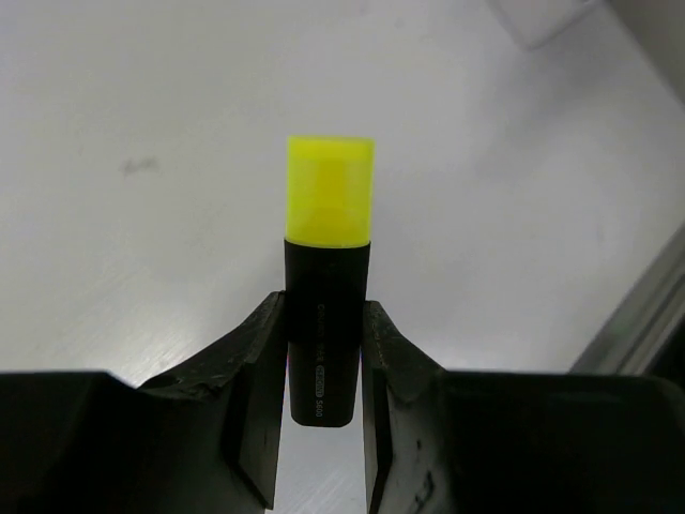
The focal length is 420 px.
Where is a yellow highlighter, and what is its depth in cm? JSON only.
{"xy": [329, 168], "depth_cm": 12.6}
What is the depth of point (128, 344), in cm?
29.9
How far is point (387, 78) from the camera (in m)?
0.394
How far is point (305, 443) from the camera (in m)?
0.322
